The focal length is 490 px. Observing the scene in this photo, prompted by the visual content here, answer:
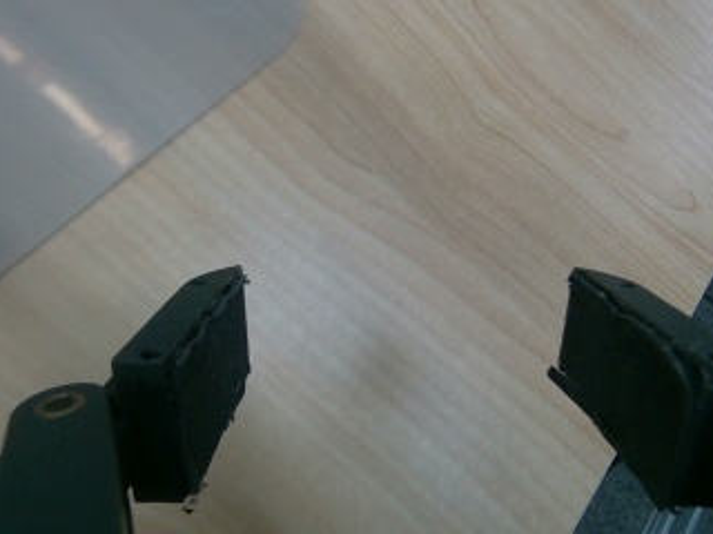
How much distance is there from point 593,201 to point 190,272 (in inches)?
6.02

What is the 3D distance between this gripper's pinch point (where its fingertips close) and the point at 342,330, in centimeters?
4.6

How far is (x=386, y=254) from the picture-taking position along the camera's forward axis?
163mm

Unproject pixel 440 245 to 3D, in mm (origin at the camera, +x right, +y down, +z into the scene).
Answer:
(29, -7, 169)

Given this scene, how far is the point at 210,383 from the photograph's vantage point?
0.080m

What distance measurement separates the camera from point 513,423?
16.0cm

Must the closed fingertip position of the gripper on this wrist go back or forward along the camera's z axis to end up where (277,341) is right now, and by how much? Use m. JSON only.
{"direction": "forward", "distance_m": 0.036}

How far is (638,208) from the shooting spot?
195 mm

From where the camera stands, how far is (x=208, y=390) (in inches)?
3.11

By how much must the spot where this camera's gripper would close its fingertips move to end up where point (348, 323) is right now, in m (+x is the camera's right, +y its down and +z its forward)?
(-0.013, 0.012, 0.042)

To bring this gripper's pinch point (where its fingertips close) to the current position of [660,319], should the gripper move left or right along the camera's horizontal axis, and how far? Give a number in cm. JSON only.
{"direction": "right", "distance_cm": 3.8}

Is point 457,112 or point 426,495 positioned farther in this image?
point 457,112

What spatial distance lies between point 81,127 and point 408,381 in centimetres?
12.9

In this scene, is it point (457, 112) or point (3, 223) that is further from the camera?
point (457, 112)

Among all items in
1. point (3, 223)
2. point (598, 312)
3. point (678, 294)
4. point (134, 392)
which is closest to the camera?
point (134, 392)

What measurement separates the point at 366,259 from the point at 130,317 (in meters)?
0.074

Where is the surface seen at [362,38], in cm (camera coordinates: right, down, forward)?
(0.2, -8.6, 18.2)

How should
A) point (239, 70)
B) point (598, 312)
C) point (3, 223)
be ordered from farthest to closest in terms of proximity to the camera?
point (239, 70) → point (3, 223) → point (598, 312)

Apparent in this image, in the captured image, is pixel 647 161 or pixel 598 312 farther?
pixel 647 161

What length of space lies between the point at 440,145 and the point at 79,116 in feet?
0.394

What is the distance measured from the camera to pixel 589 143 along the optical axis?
7.73 inches

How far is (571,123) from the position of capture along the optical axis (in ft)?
0.645

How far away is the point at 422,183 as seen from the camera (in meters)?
0.173

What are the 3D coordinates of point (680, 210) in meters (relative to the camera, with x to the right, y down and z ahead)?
(0.136, -0.024, 0.200)

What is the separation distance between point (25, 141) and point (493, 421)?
0.554 ft

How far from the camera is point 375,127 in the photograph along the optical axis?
174 mm

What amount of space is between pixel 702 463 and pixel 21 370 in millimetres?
152
